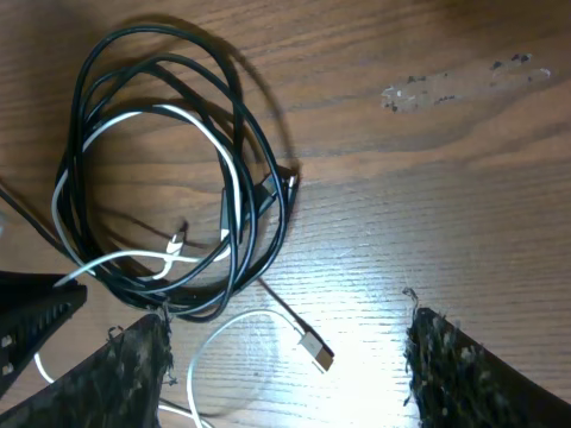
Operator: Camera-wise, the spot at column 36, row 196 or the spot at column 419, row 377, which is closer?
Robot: the spot at column 419, row 377
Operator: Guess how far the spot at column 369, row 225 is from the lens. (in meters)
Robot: roughly 0.233 m
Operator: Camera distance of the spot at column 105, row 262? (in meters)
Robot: roughly 0.278 m
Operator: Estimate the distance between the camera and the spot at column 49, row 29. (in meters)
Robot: roughly 0.260 m
